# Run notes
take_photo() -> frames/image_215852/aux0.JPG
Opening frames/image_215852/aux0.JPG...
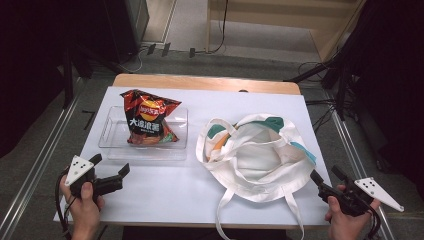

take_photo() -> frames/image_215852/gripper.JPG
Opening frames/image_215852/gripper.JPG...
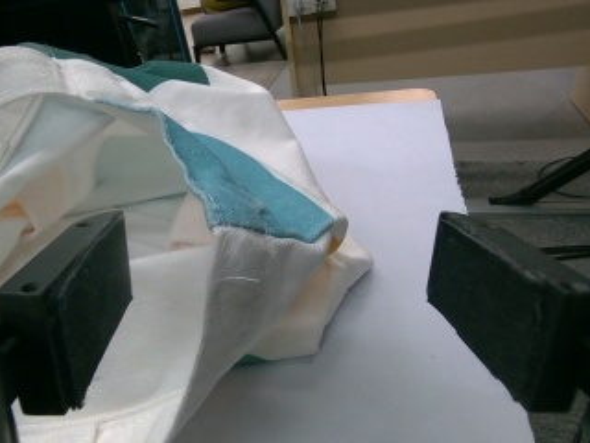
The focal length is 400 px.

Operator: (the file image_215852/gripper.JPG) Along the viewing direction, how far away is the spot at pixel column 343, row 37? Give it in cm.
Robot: 147.0
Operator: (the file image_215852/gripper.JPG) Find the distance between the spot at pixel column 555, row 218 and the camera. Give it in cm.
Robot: 132.6
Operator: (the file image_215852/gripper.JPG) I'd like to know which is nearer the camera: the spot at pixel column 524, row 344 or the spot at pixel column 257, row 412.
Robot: spot at pixel column 524, row 344
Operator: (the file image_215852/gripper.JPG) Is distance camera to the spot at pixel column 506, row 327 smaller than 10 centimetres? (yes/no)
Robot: Yes.
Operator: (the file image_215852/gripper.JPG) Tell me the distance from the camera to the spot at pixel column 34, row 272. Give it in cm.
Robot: 6.6
